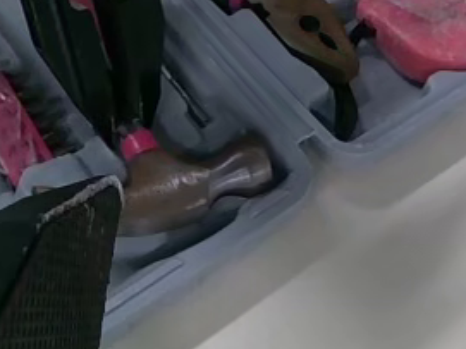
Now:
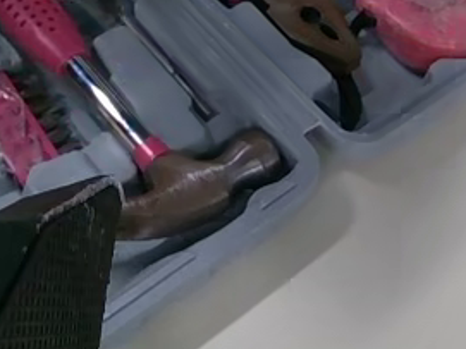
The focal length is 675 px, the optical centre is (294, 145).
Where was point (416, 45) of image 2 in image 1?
[416, 56]
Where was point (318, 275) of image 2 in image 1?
[310, 285]
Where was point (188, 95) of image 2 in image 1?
[184, 101]
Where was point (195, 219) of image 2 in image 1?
[186, 225]
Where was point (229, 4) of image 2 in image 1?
[229, 11]
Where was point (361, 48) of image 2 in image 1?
[360, 59]
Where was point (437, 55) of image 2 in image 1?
[436, 67]
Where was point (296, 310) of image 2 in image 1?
[286, 319]
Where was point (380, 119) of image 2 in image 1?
[376, 130]
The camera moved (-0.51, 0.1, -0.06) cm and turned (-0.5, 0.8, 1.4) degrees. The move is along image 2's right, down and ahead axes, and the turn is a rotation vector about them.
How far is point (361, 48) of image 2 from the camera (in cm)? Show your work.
Match in image 1: (360, 59)
Lens distortion: small
Without the rotation = (360, 59) rotated by (0.5, -0.8, -1.4) degrees = (348, 52)
Disparity in x = 348 - 361 = -13 px
Pixels from centre = 348 - 294 = 54 px
Depth = (focal length · move right - pixels from centre · move ahead) / disparity = (675 · (-0.51) - 54 · (-0.06)) / (-13) = (-344.25 - (-3.24)) / (-13) = -341.01 / (-13) = 26.2 cm
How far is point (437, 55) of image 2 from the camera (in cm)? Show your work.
Match in image 1: (436, 67)
Lens distortion: small
Without the rotation = (436, 67) rotated by (0.5, -0.8, -1.4) degrees = (424, 58)
Disparity in x = 424 - 437 = -13 px
Pixels from centre = 424 - 294 = 130 px
Depth = (focal length · move right - pixels from centre · move ahead) / disparity = (675 · (-0.51) - 130 · (-0.06)) / (-13) = (-344.25 - (-7.8)) / (-13) = -336.45 / (-13) = 25.9 cm
